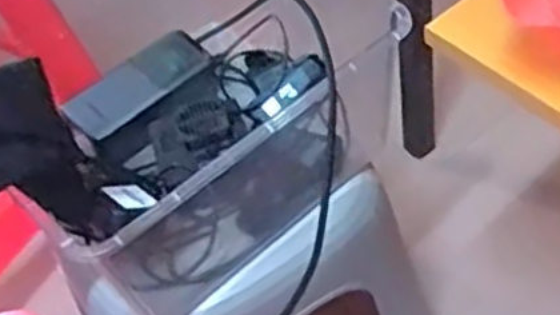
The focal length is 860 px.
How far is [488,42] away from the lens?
55.3 cm

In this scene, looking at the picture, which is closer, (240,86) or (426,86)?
(240,86)

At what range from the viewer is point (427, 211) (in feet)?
3.601

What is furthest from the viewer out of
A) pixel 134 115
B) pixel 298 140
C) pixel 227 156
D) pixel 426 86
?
pixel 426 86

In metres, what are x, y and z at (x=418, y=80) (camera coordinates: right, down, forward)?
(0.173, -0.096, 1.063)

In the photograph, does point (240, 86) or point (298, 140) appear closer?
point (298, 140)

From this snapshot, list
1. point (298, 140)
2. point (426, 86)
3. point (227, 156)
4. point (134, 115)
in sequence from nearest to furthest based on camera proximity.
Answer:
1. point (227, 156)
2. point (298, 140)
3. point (134, 115)
4. point (426, 86)

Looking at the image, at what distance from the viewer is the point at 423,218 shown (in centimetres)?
108.7

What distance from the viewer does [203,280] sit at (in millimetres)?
694

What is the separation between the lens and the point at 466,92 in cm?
115.0

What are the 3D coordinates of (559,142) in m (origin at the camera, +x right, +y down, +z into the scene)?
(0.379, -0.020, 1.128)

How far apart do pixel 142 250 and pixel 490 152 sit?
23.38 inches

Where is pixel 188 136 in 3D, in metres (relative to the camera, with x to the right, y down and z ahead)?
(-0.073, -0.017, 0.724)

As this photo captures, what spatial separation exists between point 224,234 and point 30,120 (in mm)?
195

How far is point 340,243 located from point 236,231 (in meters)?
0.087

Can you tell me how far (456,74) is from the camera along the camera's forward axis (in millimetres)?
1150

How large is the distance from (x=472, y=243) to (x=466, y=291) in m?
0.062

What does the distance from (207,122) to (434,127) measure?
0.493 m

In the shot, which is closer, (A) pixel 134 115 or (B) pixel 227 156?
(B) pixel 227 156

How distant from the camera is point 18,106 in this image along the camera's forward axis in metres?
0.580

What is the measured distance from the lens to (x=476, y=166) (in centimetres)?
114.4

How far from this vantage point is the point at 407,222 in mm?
1074

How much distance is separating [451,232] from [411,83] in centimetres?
19.7
